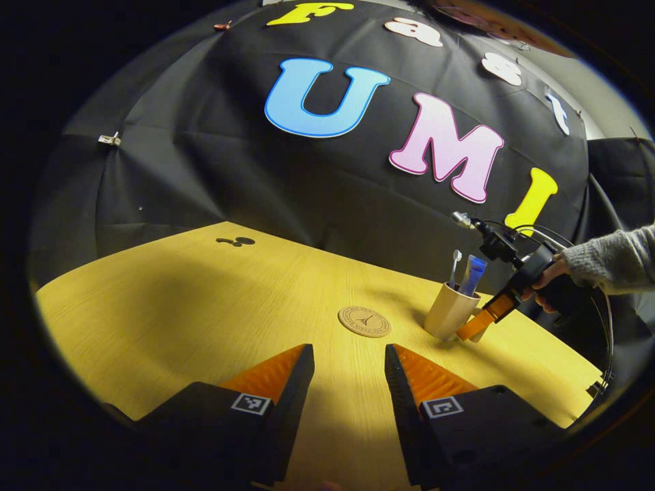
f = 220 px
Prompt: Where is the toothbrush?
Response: The toothbrush is standing in the beige cup.

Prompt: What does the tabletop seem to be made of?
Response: It looks like light-coloured wood or a wood-effect board.

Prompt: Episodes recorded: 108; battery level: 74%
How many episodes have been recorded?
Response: 108 episodes have been recorded.

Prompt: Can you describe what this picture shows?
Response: A fisheye view shows a gripper's jaws over a wooden table, with a cup of toothbrushing items, a round coaster, a hand holding another gripper, and a black cloth backdrop with colourful letters.

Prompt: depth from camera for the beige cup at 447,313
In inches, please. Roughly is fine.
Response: Looks like 12 inches.

